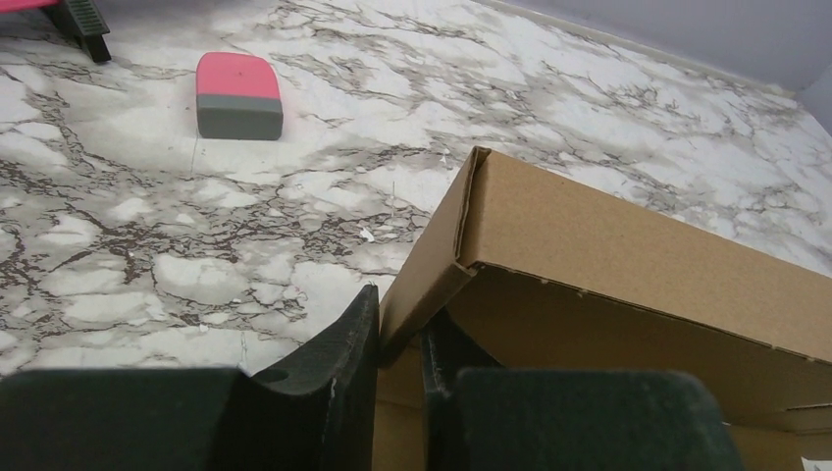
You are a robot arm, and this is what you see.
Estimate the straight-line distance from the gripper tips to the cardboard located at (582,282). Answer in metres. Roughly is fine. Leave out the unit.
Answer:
0.07
